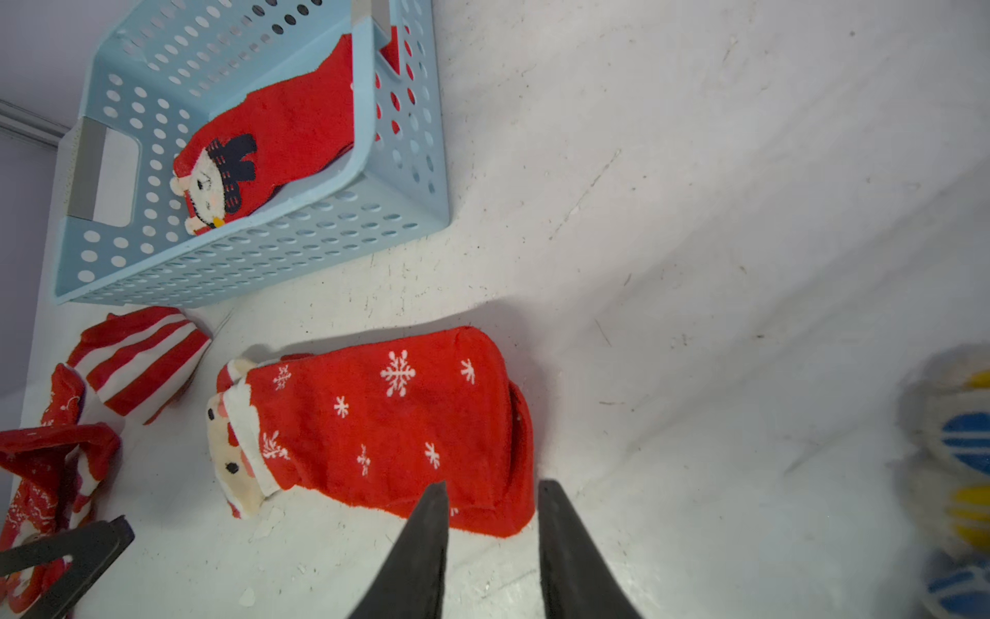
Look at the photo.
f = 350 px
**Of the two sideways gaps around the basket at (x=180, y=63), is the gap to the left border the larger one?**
No

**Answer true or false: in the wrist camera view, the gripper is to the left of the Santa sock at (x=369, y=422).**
False

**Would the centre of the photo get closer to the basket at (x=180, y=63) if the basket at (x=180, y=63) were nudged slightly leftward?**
No

